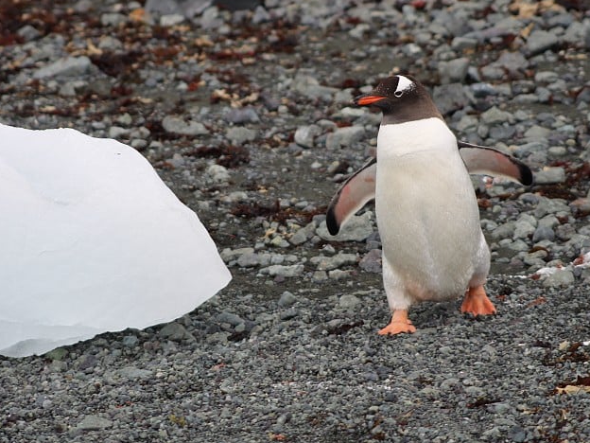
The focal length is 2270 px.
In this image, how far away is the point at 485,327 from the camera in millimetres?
11805

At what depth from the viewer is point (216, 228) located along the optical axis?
15948 mm

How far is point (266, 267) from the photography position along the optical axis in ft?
48.1

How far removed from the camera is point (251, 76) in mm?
21883

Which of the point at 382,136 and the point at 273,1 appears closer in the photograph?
the point at 382,136

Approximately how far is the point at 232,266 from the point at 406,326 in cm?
295

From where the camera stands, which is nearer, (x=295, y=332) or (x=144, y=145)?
(x=295, y=332)

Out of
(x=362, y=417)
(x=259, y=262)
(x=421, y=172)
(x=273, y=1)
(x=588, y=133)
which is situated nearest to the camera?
(x=362, y=417)

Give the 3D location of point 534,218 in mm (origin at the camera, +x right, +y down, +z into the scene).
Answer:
(1603, -22, 15186)

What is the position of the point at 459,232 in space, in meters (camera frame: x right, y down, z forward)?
(0.88, 0.06, 12.05)

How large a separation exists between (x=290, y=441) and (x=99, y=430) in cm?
99

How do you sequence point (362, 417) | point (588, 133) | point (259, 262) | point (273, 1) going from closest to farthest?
point (362, 417)
point (259, 262)
point (588, 133)
point (273, 1)

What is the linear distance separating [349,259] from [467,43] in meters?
7.86

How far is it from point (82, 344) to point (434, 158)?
2134 millimetres

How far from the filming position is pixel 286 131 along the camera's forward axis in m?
19.3

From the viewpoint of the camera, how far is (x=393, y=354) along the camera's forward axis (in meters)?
11.3

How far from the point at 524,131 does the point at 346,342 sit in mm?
6698

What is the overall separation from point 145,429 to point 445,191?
247cm

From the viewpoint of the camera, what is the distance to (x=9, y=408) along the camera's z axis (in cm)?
1076

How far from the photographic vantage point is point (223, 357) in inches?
461

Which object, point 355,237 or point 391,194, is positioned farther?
point 355,237

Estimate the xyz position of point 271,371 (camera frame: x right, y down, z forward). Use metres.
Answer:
(-0.12, 0.74, 11.27)

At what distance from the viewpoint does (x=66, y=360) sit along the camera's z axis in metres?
11.8
